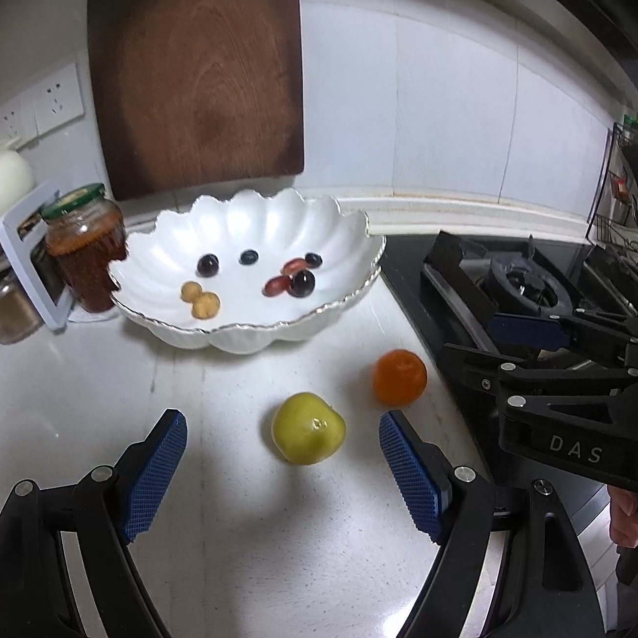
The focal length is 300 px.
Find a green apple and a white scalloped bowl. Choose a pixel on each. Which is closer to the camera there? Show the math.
Green apple: pixel (308, 428), depth ≈ 17.5 cm
White scalloped bowl: pixel (335, 221), depth ≈ 35.4 cm
Depths: 17.5 < 35.4
Closer to the camera: green apple
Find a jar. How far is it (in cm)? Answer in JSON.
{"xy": [86, 248], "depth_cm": 26.4}
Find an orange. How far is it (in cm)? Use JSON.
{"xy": [400, 376], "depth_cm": 20.9}
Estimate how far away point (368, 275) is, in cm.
25.7
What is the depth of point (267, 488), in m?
0.187
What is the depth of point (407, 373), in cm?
20.9
